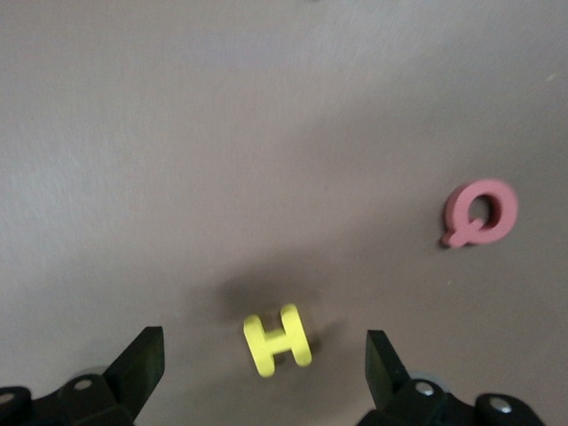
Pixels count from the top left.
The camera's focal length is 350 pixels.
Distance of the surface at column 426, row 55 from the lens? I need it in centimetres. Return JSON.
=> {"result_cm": 16.0}
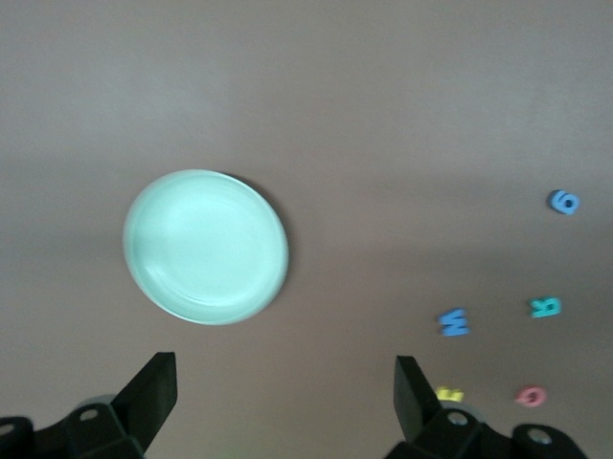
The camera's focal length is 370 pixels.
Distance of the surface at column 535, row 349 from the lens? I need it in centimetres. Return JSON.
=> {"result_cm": 52.1}
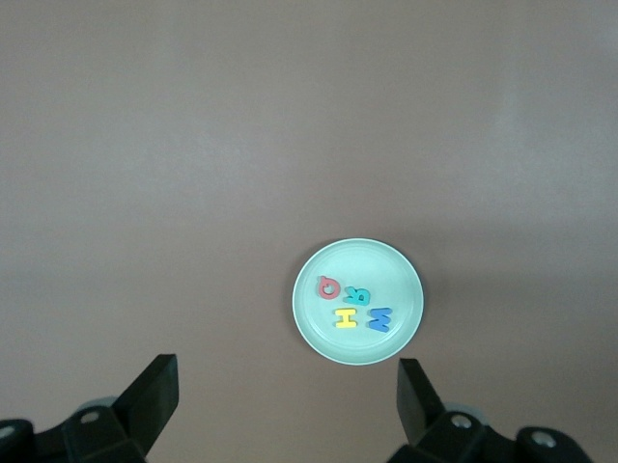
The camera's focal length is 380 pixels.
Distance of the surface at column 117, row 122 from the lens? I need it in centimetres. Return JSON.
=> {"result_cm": 57.2}
